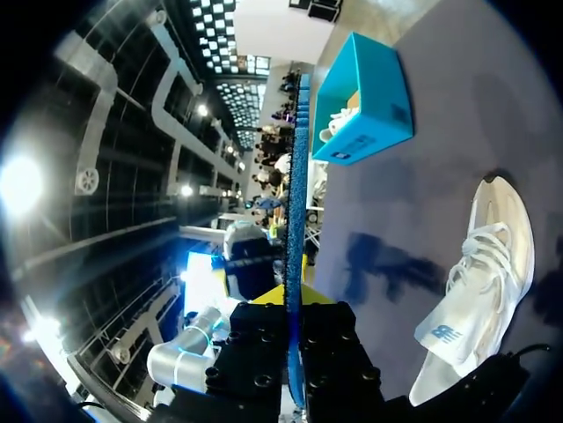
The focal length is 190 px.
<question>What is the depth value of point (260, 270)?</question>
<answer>I'd say 0.287 meters.</answer>
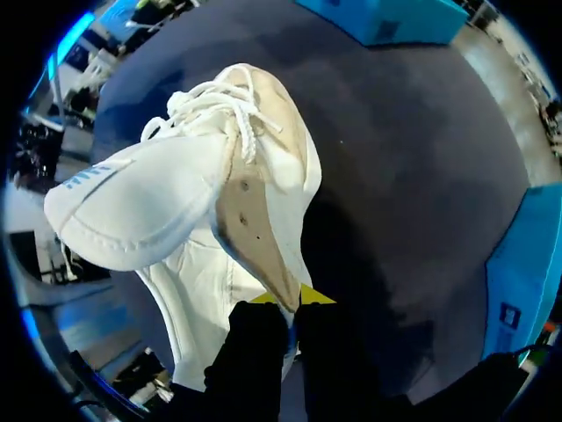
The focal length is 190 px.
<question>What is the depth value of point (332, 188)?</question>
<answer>I'd say 0.195 meters.</answer>
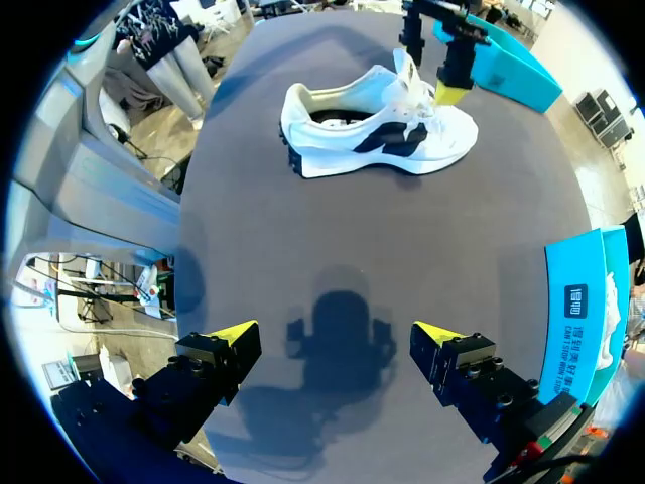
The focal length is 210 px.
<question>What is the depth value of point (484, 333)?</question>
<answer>I'd say 0.234 meters.</answer>
